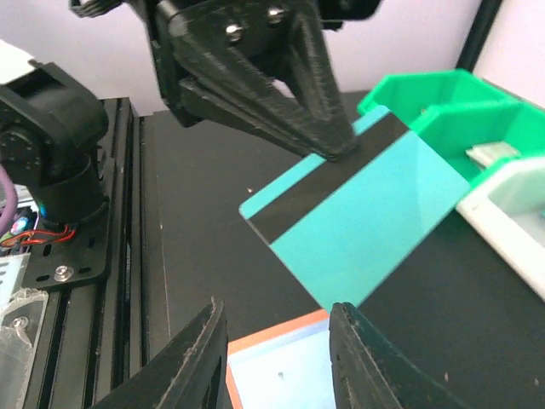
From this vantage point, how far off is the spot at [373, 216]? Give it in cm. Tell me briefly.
Somewhere near 12.9 centimetres.

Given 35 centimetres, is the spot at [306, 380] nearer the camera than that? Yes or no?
Yes

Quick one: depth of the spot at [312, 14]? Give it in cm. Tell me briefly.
14.2 centimetres.

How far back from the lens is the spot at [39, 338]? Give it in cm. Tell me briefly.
Approximately 26.3 centimetres.

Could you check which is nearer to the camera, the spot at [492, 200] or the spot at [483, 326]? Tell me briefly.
The spot at [483, 326].

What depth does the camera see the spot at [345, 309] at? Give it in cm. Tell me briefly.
It's about 8.5 centimetres away.

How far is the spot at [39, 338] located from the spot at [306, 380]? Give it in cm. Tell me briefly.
About 21.3 centimetres.

